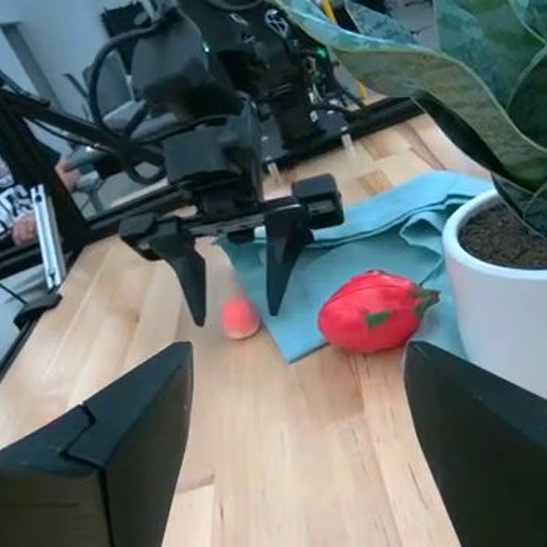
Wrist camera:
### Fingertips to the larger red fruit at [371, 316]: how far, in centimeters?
Roughly 19cm.

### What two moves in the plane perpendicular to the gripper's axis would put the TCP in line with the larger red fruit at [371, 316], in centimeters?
Right by 6cm / down by 7cm.

